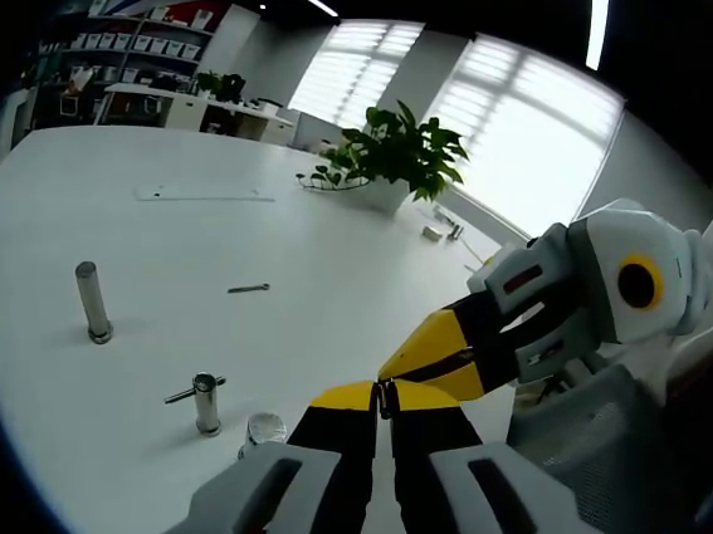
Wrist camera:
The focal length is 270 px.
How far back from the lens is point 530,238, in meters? Around 1.942 meters.
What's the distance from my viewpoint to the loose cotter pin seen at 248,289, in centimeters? I'd estimate 28.0 centimeters.
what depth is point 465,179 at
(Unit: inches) Roughly 89.0 inches.
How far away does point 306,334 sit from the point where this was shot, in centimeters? The camera is 26.6 centimeters from point 306,334.
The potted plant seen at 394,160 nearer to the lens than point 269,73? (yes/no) Yes.
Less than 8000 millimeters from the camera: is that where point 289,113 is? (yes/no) Yes.
